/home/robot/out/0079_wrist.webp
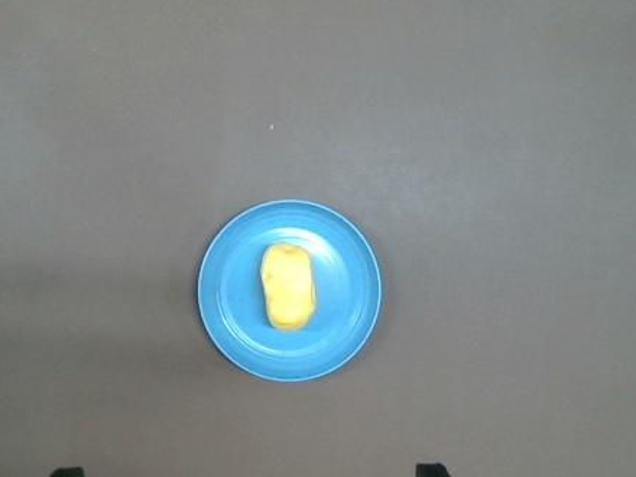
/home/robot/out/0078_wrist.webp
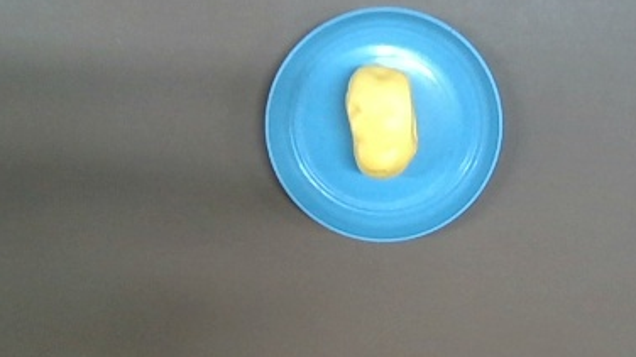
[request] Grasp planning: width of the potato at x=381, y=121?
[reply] 5.3 centimetres
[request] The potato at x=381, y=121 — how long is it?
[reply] 9.1 centimetres
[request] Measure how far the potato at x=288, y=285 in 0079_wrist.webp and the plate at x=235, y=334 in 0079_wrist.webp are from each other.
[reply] 9.2 centimetres
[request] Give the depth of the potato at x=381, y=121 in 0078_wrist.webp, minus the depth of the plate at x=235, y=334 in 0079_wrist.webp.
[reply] -10.3 centimetres
